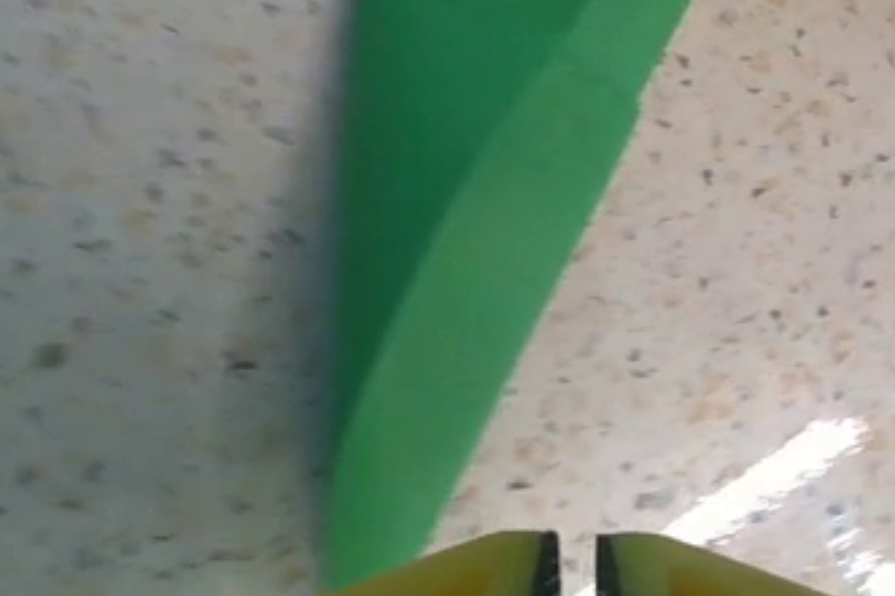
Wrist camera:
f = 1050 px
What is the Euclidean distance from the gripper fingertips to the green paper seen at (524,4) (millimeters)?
90 millimeters
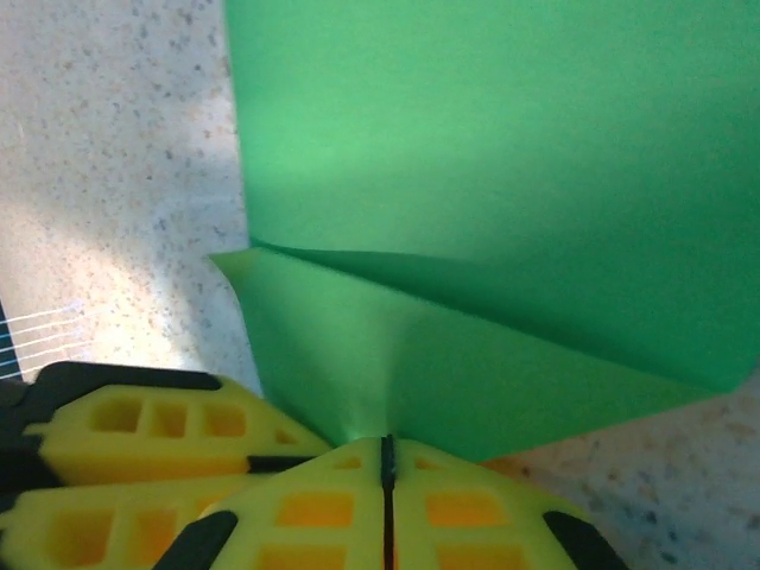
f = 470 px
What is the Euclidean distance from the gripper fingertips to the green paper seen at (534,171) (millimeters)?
62 millimeters
